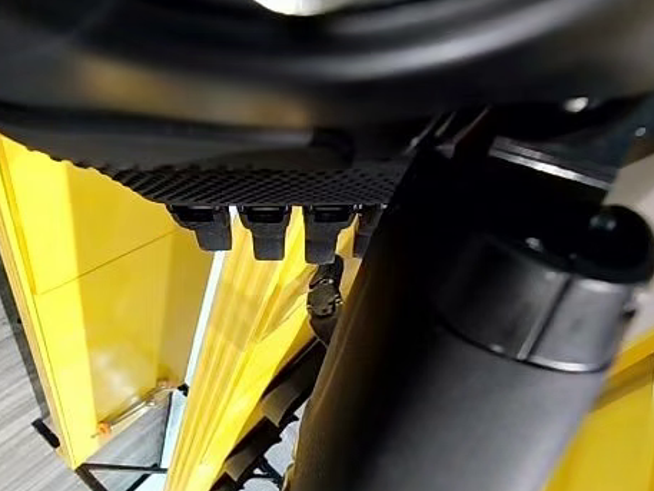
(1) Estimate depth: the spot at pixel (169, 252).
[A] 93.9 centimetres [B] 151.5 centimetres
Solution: A
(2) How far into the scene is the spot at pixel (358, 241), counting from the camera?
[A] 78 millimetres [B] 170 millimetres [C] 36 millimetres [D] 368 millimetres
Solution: B
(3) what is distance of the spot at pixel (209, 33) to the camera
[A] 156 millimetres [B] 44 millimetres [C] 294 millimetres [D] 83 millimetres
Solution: B
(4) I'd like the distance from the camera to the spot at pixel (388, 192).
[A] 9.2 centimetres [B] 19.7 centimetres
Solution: A
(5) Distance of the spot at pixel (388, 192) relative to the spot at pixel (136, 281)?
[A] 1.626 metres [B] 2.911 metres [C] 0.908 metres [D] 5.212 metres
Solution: C
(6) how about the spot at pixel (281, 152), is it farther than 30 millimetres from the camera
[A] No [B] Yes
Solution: B
